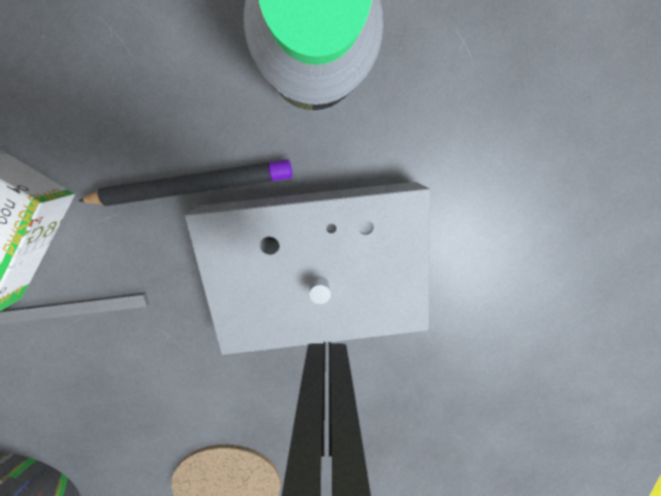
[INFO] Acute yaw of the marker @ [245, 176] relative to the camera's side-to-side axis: 8 deg
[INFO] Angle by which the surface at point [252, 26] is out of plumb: 29 deg
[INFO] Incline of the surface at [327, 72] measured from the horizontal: 61 deg
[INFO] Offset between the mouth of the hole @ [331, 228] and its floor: 0.2 inches
